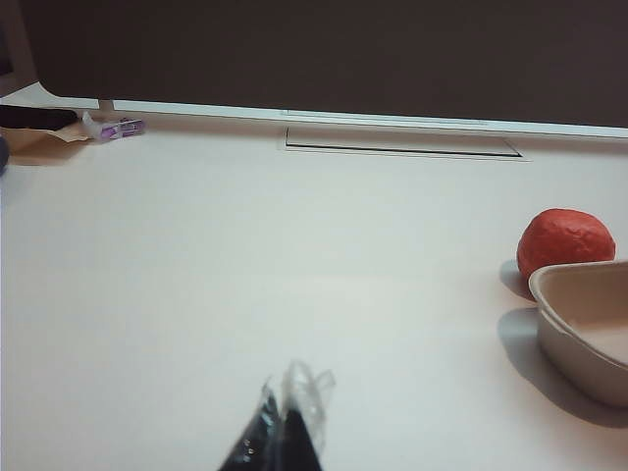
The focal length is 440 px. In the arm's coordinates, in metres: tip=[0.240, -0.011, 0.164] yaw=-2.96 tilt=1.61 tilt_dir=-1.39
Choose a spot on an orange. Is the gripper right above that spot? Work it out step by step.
Orange: at (566, 243)
Spot straight below the gripper: below the image
Gap right in the image ≈ 0.206 m
Gap up in the image ≈ 0.253 m
Image right, in the arm's axes = (cos(yaw), sin(yaw)) = (cos(-2.96), sin(-2.96)) = (-0.984, -0.181)
Image up, in the arm's axes = (-sin(yaw), cos(yaw)) = (0.181, -0.984)
Move = gap right · image right + gap up · image up = 0.206 · (-0.984, -0.181) + 0.253 · (0.181, -0.984) = (-0.157, -0.286) m
Goal = tip + move = (0.240, -0.011) + (-0.157, -0.286) = (0.083, -0.297) m
Distance to move = √((-0.157)² + (-0.286)²) = 0.326 m
Lined up (within 0.02 m)? 0.326 ≥ 0.02, so no
